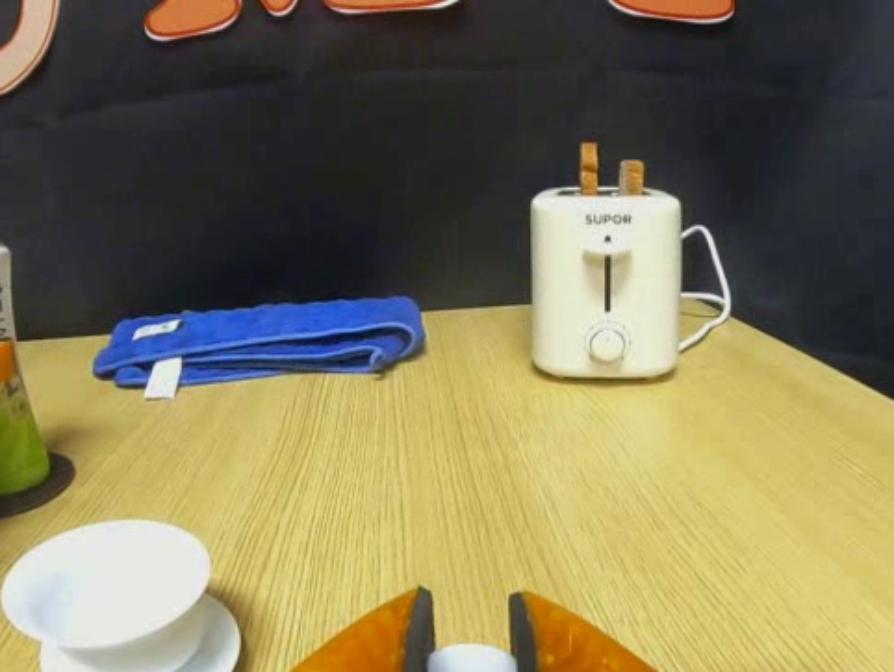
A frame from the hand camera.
Input: If the box drawn around the white teacup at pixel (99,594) is expanded until it covers the white toaster too, which vertical edge of the box stays where it was, the left or right one?
Output: Left
Input: From the camera's perspective, is 'to the right of the white teacup' a wrong description of where the white toaster is?
Output: No
Input: If this scene were split into depth-ordered layers for compositing, would the layer for the white teacup sit below the layer for the white toaster?
Output: No
